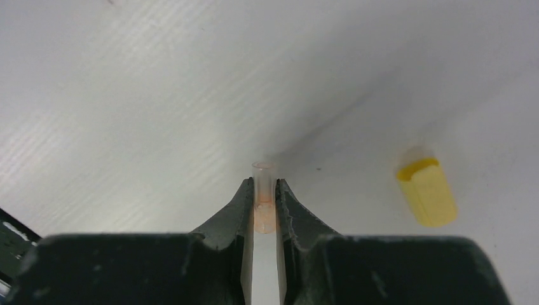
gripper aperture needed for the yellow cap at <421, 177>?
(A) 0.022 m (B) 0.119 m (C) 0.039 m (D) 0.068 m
(A)

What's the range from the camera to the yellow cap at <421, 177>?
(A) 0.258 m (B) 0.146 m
(B)

